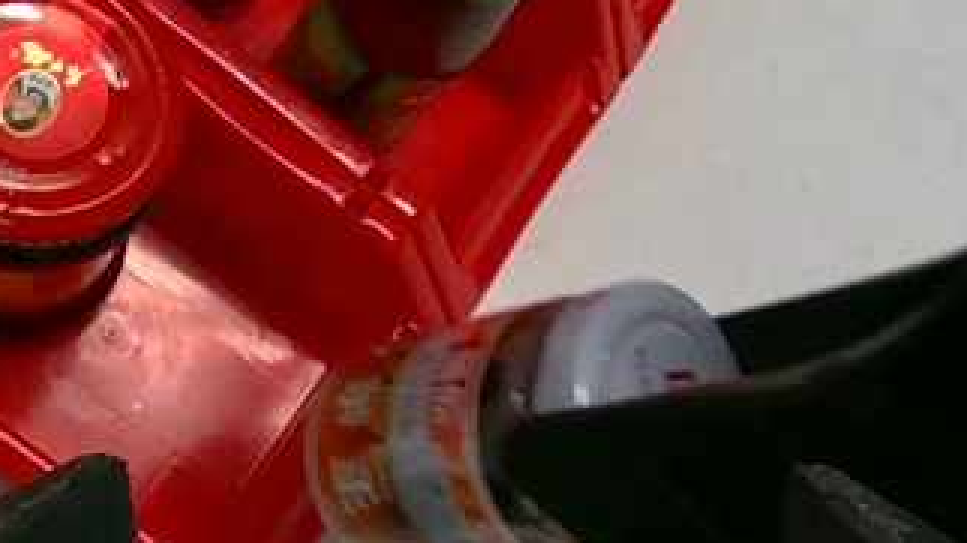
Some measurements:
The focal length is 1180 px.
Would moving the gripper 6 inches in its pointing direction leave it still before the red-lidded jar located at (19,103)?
Nope.

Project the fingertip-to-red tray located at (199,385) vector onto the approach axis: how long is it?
Roughly 5.7 inches.

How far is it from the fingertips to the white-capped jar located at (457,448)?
Distance is 4.1 inches.

